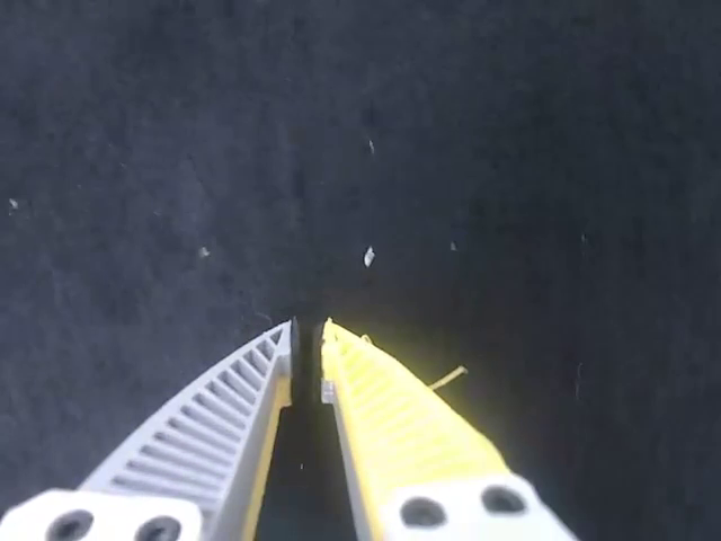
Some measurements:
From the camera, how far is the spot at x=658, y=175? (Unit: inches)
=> 5.8 inches
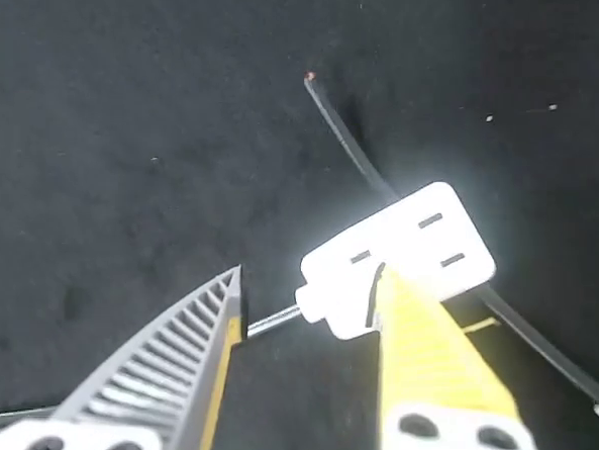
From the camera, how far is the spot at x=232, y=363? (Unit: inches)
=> 6.2 inches
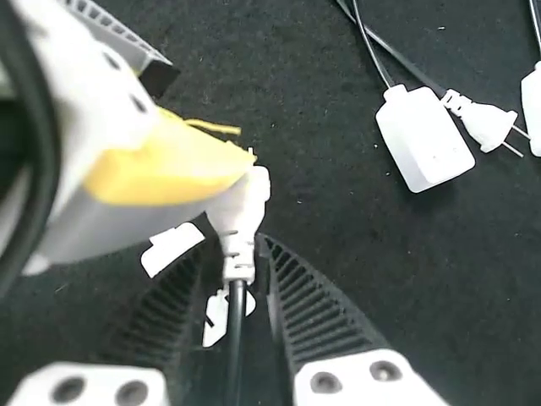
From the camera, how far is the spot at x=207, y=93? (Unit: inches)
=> 8.0 inches
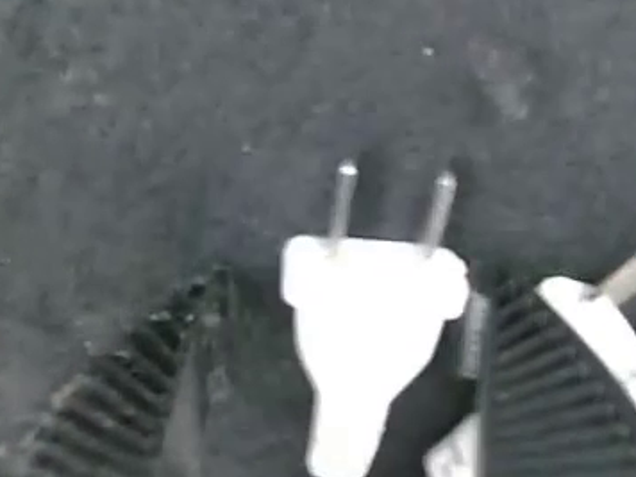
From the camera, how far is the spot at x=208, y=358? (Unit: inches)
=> 4.6 inches
